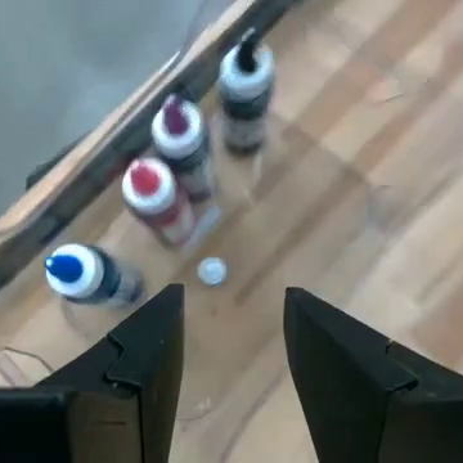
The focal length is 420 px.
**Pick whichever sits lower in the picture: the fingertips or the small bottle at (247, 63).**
the fingertips

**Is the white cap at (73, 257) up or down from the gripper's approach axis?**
down

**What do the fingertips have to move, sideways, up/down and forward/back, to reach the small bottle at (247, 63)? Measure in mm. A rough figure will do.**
right by 15, up by 67, forward by 166

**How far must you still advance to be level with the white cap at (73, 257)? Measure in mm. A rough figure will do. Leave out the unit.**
105

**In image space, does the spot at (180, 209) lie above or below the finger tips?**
above

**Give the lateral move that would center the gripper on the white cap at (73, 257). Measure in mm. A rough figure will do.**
left by 79

